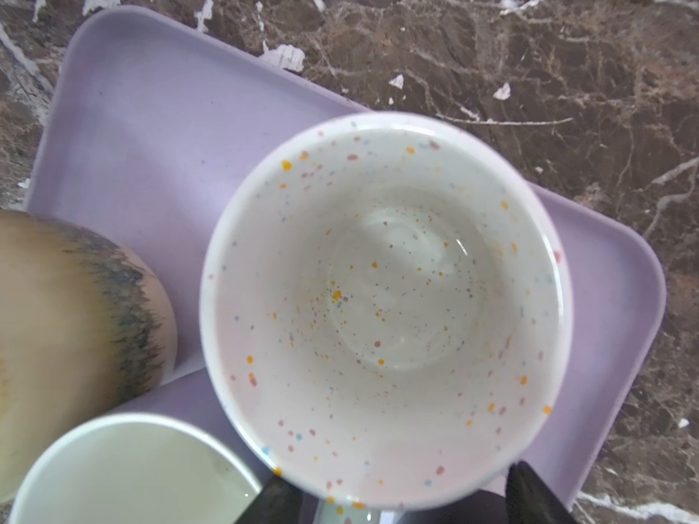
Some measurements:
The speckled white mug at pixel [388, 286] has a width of 87 millimetres.
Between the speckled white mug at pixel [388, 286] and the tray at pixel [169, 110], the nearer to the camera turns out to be the speckled white mug.
